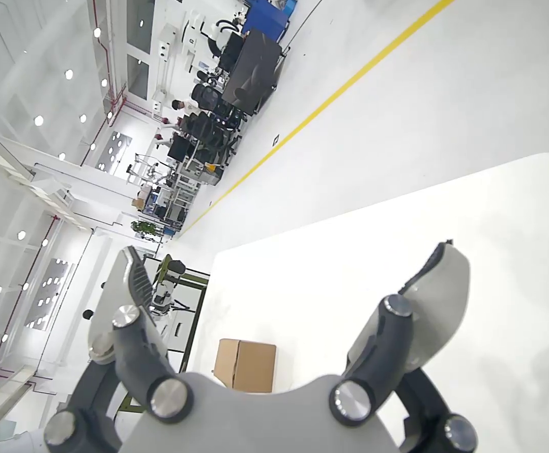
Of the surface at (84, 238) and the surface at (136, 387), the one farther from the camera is the surface at (84, 238).
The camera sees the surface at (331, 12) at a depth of two hundred sixty-three centimetres.
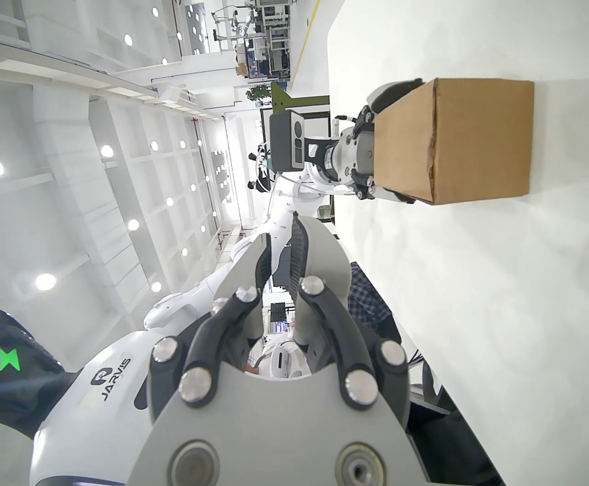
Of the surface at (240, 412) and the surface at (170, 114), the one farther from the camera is the surface at (170, 114).
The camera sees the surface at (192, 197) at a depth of six hundred twenty-three centimetres.
